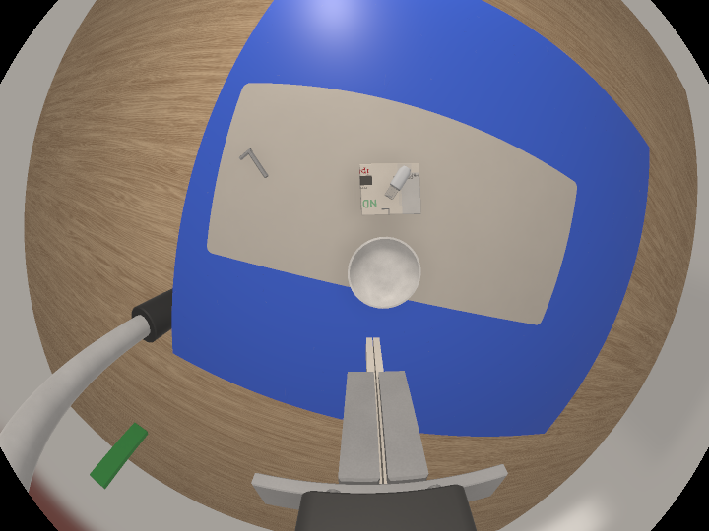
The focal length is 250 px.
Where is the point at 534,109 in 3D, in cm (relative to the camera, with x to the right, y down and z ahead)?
(34.0, -29.5, 31.5)

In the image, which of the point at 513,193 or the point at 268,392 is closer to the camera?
the point at 513,193

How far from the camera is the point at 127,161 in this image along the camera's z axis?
1.004 metres

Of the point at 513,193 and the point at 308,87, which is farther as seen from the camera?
the point at 513,193

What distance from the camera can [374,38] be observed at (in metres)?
0.299

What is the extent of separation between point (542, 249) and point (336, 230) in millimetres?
380

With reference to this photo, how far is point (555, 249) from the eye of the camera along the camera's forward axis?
0.371 meters

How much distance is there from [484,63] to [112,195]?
200.8 cm

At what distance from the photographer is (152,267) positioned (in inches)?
45.16

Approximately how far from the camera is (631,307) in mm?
1171

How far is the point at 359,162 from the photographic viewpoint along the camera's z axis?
350mm

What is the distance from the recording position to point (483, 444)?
142.1 centimetres

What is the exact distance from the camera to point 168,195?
105.7 centimetres

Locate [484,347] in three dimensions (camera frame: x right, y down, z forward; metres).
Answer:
(0.251, 0.158, 0.414)

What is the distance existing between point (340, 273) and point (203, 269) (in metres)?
0.250

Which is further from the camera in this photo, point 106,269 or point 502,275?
point 106,269

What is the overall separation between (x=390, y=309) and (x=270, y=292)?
201 mm

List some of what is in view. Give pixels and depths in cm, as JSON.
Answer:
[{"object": "bowl", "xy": [384, 272], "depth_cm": 38.1}, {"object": "plug", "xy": [398, 182], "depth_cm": 28.7}, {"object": "hex key", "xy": [255, 160], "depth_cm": 34.3}]
